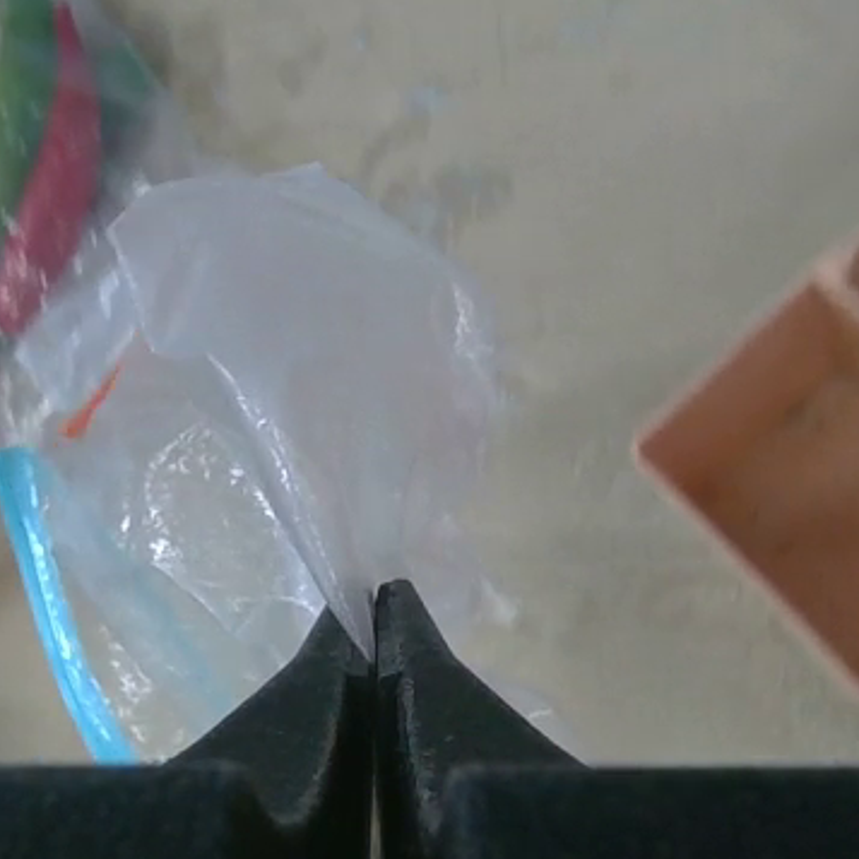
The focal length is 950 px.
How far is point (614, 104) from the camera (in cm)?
35.3
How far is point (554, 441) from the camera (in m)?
0.347
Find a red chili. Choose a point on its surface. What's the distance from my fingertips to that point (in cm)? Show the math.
Where the fingertips would meet: at (374, 599), depth ≈ 15.0 cm
Red chili: at (58, 198), depth ≈ 45.3 cm
Ahead = object depth - fingertip depth = 45.3 - 15.0 = 30.3 cm
Right of the fingertips ≈ -15.4 cm
Down from the fingertips ≈ -16.0 cm
Total distance = √(ahead² + right² + down²) = √(30.3² + (-15.4)² + (-16.0)²) = 37.6 cm
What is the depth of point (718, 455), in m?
0.291
